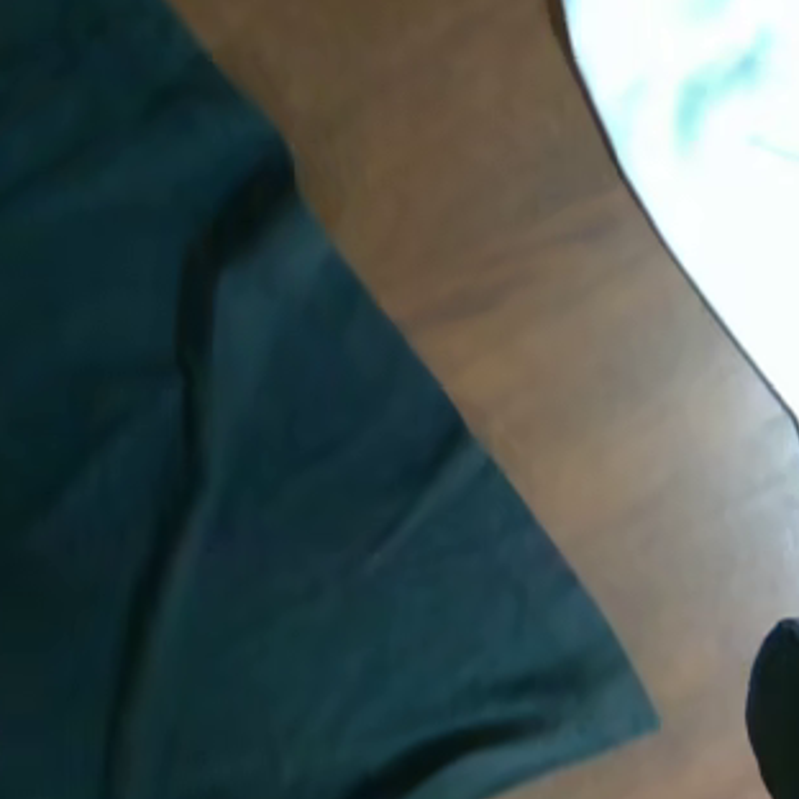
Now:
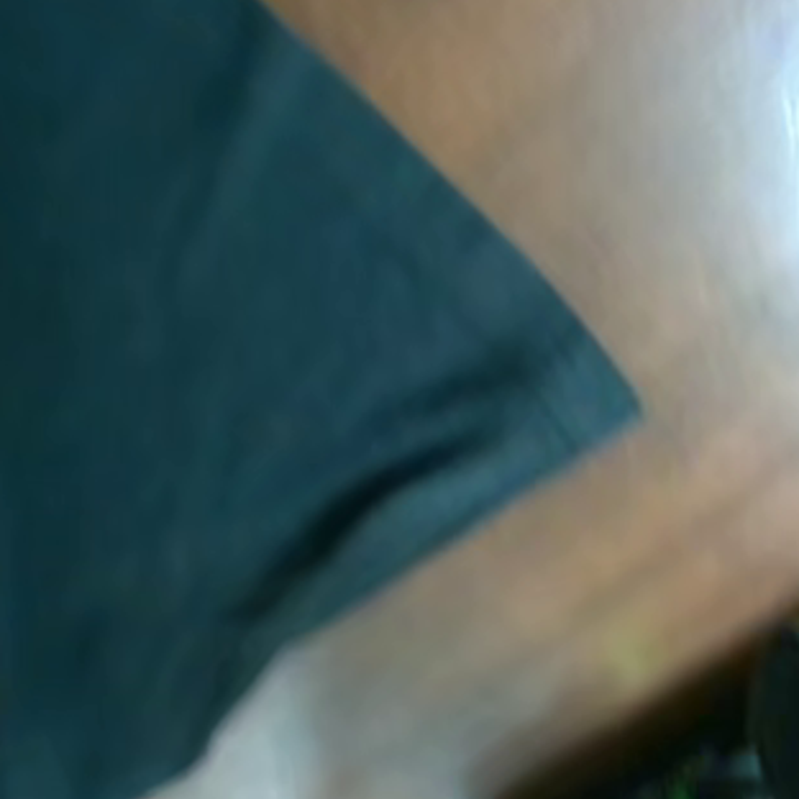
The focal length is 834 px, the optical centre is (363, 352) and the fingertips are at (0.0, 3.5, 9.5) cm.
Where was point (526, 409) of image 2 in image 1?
[575, 711]
